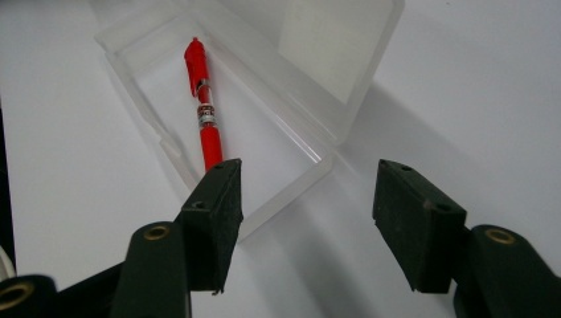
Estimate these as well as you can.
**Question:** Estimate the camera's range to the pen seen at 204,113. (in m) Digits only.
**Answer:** 0.183

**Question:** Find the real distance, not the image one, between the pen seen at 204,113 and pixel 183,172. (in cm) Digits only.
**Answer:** 4.0

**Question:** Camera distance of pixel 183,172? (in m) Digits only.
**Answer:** 0.178

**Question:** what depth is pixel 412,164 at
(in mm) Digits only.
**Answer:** 156

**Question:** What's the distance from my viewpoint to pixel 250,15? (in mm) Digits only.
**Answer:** 240

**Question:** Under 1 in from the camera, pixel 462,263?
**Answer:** no

